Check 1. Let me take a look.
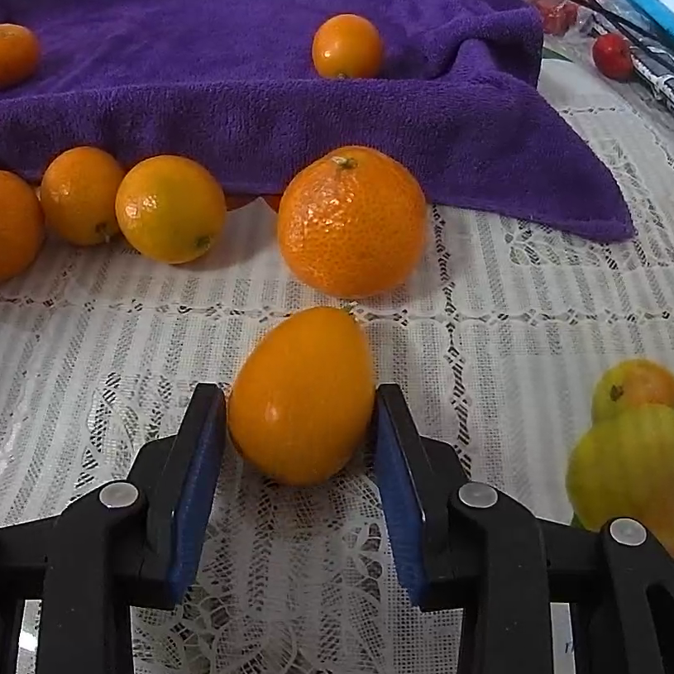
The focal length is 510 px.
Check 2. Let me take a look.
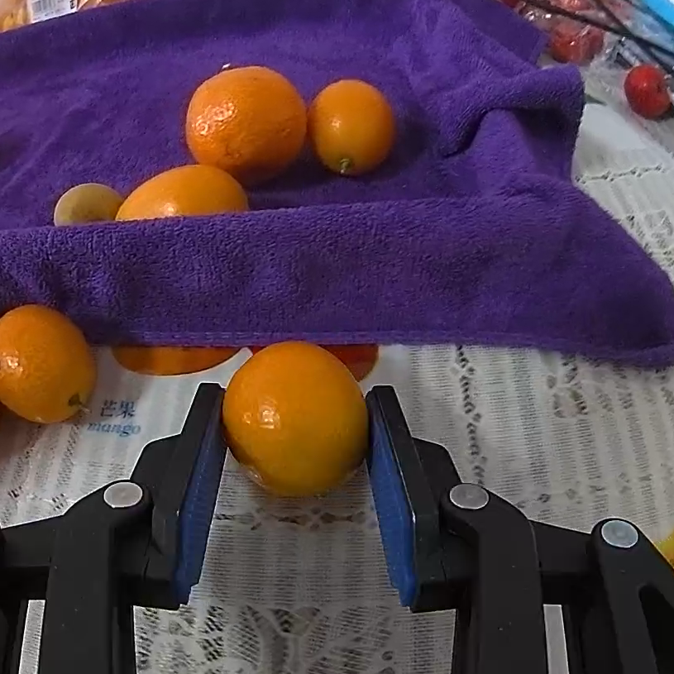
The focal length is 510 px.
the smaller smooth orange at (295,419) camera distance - 97 mm
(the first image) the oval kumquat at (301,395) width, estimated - 31 mm
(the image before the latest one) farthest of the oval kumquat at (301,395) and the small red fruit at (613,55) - the small red fruit
